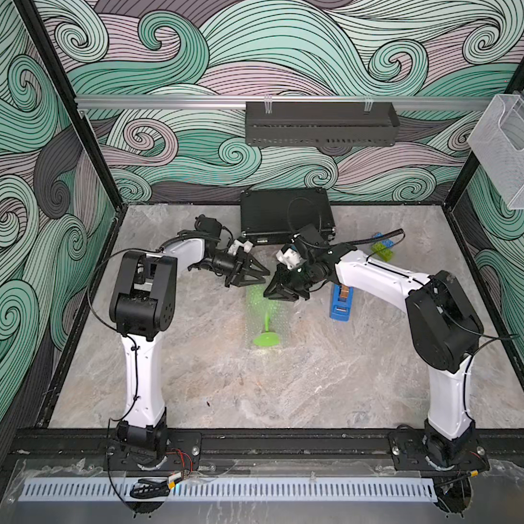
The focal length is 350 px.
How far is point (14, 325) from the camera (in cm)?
78.1
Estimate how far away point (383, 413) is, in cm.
80.3
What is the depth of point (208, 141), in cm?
110.1
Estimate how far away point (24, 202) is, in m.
0.81
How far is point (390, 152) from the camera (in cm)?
113.0
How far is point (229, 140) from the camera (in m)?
1.09
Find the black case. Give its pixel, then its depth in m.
(288, 213), 0.798 m
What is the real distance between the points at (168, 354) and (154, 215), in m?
0.51
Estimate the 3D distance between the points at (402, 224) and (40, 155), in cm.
107.9
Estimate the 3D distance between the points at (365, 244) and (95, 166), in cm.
88.6
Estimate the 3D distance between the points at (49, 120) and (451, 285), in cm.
99.2
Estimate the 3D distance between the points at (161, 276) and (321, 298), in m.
0.54
